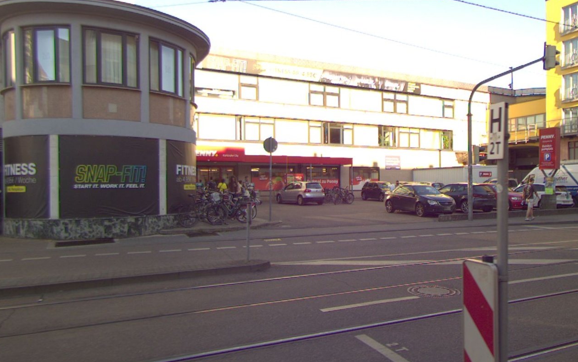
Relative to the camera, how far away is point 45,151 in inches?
553

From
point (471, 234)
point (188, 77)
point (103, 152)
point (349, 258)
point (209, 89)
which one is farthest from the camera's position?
point (209, 89)

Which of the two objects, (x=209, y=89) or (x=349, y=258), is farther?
(x=209, y=89)

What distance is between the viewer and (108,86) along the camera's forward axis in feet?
46.8

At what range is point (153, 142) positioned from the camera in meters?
15.0

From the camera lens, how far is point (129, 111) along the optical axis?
574 inches

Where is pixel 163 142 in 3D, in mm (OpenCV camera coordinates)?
(-4016, -1196, 15408)

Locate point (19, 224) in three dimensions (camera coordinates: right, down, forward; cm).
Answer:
(-770, 120, 1426)

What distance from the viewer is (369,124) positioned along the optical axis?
3942 cm

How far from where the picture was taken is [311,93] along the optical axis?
3716cm

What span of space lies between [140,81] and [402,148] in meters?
29.5

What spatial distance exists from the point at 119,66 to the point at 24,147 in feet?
11.4

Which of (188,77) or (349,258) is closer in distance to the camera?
(349,258)

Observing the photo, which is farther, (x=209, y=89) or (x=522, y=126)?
(x=522, y=126)

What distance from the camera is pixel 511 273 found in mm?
7054

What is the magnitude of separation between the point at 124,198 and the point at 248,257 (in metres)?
6.92

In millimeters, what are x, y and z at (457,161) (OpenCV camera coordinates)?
(16670, -1883, 42760)

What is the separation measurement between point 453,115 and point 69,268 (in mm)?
39903

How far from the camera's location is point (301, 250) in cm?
1087

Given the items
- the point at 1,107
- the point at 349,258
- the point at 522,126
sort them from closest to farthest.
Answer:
the point at 349,258
the point at 1,107
the point at 522,126

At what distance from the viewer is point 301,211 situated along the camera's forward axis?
21.9 m

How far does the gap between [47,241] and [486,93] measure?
42182mm

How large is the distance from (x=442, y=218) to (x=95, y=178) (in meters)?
12.5
